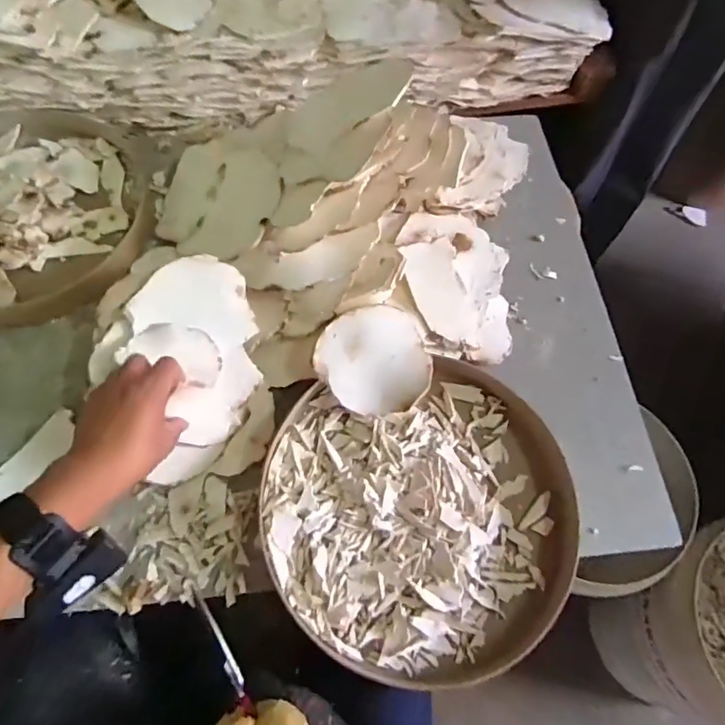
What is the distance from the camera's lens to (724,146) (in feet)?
4.265

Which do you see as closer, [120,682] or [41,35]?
[120,682]

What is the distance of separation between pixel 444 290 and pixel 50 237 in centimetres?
47.4

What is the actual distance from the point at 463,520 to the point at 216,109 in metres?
0.614

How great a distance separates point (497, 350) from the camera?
61.4 centimetres

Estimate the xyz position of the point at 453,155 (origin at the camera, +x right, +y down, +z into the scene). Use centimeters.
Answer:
(9.7, -22.5, 58.2)

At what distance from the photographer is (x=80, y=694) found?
489 mm

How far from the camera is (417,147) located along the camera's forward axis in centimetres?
59.0

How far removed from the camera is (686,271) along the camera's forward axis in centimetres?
130.1

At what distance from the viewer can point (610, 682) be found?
0.945 metres

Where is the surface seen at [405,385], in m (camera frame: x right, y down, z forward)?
(0.042, 0.023, 0.538)

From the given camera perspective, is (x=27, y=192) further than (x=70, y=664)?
Yes

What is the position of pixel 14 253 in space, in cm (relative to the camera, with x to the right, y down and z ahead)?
(-41.3, -12.9, 60.2)

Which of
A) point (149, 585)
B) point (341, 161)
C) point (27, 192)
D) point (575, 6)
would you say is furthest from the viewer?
point (575, 6)

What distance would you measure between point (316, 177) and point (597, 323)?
37.3cm

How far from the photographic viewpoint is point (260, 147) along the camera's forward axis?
25.60 inches

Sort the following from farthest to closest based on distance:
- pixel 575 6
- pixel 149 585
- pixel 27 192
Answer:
pixel 575 6 → pixel 27 192 → pixel 149 585

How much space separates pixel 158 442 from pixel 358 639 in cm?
25.5

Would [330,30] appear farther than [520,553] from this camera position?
Yes

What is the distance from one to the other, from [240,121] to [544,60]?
1.379 ft

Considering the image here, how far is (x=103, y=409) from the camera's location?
0.410m

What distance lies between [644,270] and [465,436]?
3.430 ft

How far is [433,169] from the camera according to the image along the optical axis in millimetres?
592
